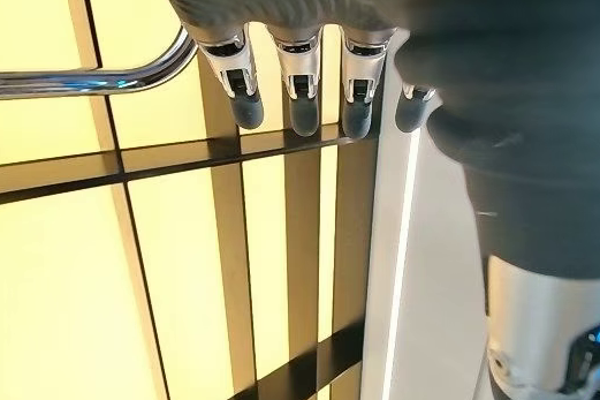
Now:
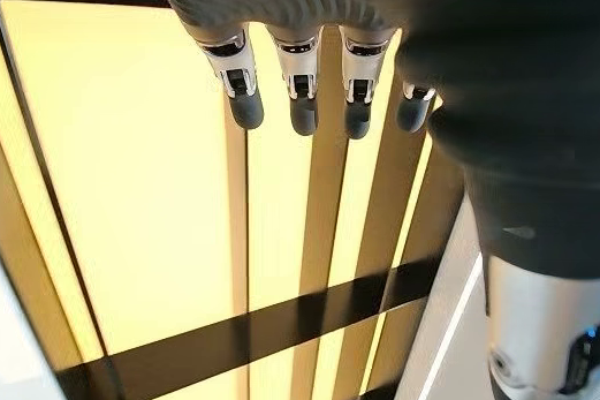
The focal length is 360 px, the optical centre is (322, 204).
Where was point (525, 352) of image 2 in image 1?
on the gripper
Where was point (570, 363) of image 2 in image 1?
on the gripper
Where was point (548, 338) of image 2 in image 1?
on the gripper
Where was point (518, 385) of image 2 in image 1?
on the gripper
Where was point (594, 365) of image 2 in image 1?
on the gripper
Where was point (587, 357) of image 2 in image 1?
on the gripper
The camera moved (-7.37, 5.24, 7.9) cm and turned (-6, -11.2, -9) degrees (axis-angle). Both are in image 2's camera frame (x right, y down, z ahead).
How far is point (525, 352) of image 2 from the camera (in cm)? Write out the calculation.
Same point in image 1: it moves with the camera, so can't triangulate
Depth by eye ~ 7.3 cm
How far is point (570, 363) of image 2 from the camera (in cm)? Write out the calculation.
Same point in image 1: it moves with the camera, so can't triangulate
Depth by eye ~ 7.0 cm
